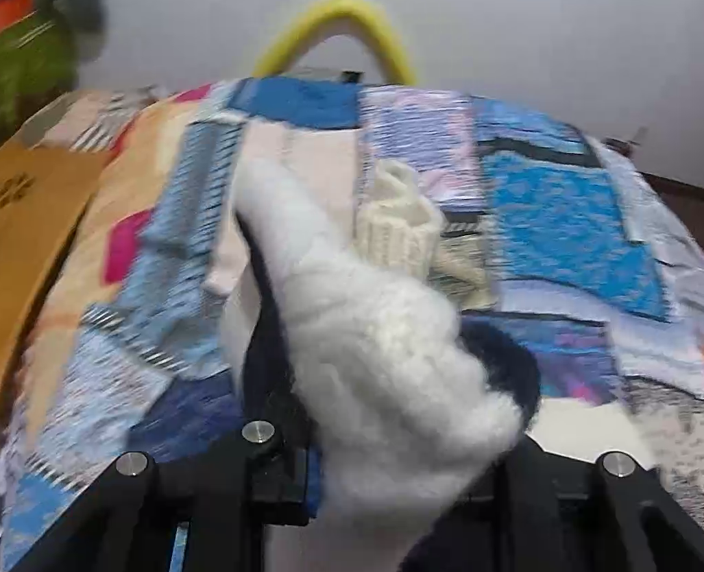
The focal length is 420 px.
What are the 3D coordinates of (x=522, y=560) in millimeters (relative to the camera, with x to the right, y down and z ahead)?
(23, 40, 48)

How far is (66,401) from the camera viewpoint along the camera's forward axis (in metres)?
0.283

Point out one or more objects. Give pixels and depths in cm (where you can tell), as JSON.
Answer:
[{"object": "ribbed cream cuff", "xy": [395, 216]}, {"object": "sweater", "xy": [375, 326]}, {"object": "yellow curved bar", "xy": [336, 9], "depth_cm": 109.6}]

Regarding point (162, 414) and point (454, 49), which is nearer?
point (162, 414)

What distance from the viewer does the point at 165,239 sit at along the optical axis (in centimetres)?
42.9

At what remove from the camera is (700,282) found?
0.491m

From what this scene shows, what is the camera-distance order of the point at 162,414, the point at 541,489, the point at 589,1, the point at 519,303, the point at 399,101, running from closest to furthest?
the point at 541,489 → the point at 162,414 → the point at 519,303 → the point at 399,101 → the point at 589,1

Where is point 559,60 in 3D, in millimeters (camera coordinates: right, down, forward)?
(728, -786, 1203)

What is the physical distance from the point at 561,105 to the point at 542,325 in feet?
4.439

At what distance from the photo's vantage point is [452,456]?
0.224 ft

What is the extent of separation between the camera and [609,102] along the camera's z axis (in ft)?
4.306

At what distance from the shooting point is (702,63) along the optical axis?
1.088m

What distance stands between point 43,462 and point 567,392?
0.430 m

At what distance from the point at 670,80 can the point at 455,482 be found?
1.878 metres

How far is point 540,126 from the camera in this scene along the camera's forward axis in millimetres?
602

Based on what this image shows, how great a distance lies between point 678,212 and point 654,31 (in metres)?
0.869

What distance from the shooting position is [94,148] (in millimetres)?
640

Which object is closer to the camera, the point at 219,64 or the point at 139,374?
the point at 139,374
